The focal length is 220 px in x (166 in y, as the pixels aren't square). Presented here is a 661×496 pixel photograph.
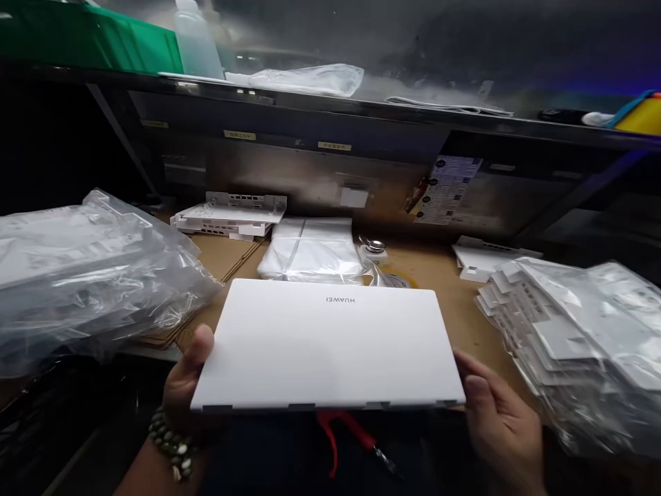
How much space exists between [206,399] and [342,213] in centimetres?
55.8

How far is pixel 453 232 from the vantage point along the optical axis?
2.130 feet

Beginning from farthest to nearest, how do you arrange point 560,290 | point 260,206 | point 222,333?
point 260,206 → point 560,290 → point 222,333

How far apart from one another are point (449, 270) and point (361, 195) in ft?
1.134

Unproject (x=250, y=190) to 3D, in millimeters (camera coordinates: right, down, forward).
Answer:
(-244, -230, 658)

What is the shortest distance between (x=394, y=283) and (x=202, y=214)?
0.503 meters

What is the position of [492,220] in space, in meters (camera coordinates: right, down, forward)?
(0.464, -0.103, 0.620)

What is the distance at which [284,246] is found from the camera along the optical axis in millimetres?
500

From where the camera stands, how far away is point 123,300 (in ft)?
0.778

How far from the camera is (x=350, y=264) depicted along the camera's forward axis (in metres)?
0.471

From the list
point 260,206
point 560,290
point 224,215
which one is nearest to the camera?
point 560,290

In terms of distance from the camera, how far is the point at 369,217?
62.9 centimetres

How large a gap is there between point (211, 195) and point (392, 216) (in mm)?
520

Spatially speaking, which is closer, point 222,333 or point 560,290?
point 222,333

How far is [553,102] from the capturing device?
41.3cm

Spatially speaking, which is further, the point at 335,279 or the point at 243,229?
the point at 243,229

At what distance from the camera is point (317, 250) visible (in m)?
0.499

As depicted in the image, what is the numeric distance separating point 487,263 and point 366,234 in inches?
13.00

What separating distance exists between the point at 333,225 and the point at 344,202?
89 millimetres

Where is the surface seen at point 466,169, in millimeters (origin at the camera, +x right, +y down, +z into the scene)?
(307, -233, 489)

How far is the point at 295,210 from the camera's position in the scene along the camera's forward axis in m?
0.631

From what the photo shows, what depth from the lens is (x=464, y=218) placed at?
615 mm

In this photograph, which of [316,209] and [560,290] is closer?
[560,290]
